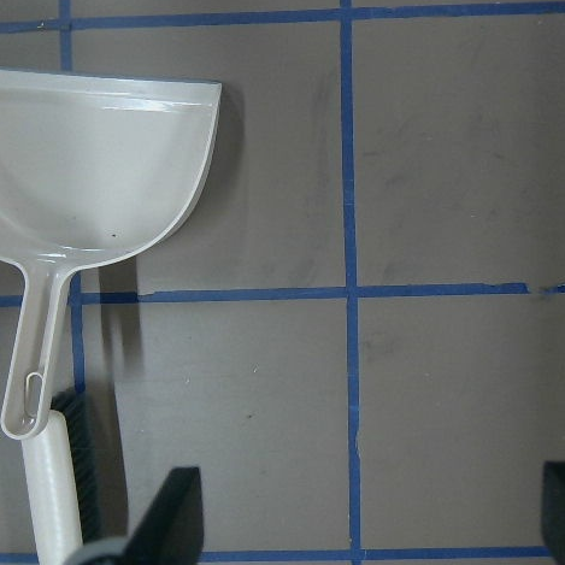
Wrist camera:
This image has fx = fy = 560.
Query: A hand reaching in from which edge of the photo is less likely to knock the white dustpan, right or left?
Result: Right.
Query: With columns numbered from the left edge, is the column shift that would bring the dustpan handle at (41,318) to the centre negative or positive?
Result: Positive.
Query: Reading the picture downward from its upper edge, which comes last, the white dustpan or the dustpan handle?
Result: The dustpan handle.
